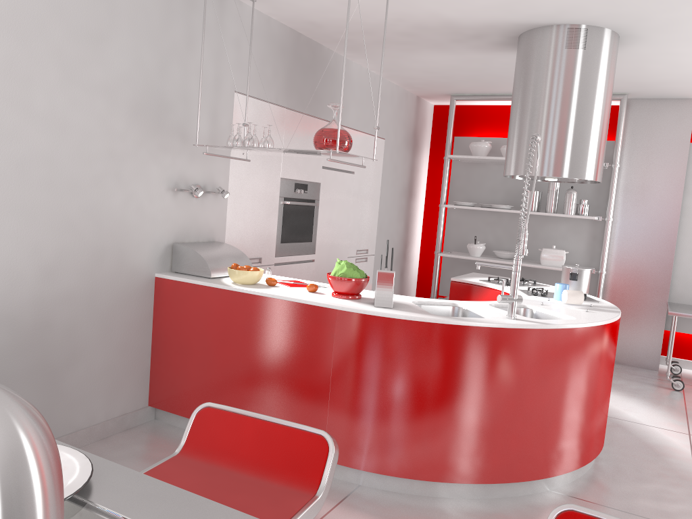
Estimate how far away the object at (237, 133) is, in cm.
339.7
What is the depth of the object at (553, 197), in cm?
585.3
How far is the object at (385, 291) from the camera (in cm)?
301.3
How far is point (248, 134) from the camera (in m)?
3.28
